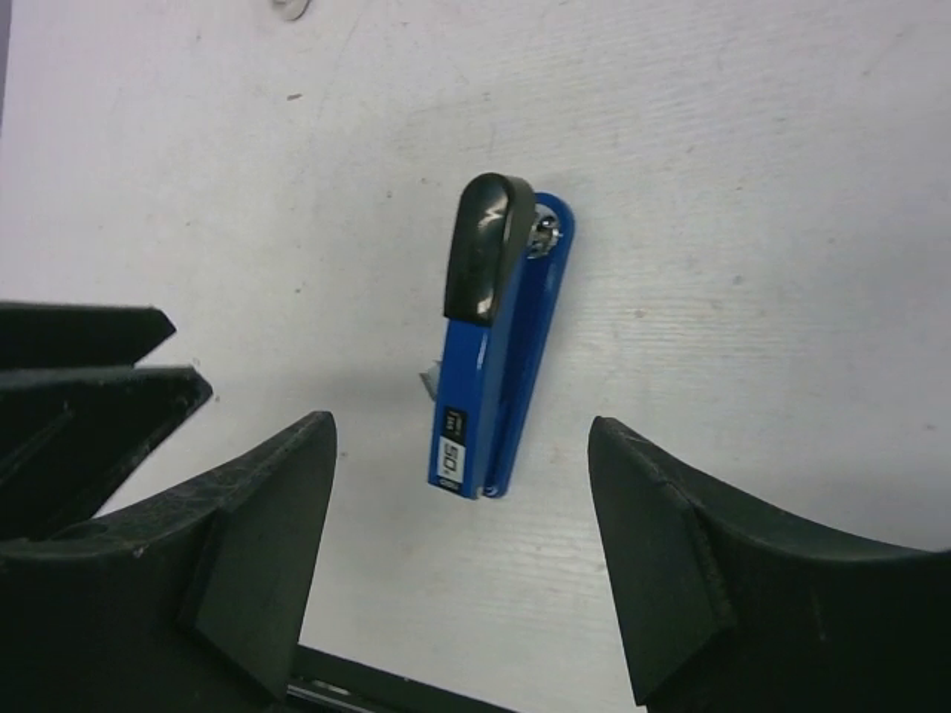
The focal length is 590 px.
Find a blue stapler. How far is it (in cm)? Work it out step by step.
Position in the image: (513, 233)
Opposite edges: (455, 491), (524, 181)
Size in the image = sqrt((524 - 455)**2 + (491 - 181)**2) = 318 px
Actual size ~ 14.0 cm
Depth = focal length * actual size / size in the image = 590 * 14.0 / 318 = 26.0 cm
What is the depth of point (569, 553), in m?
0.274
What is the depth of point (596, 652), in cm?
26.4
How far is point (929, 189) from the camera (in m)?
0.221
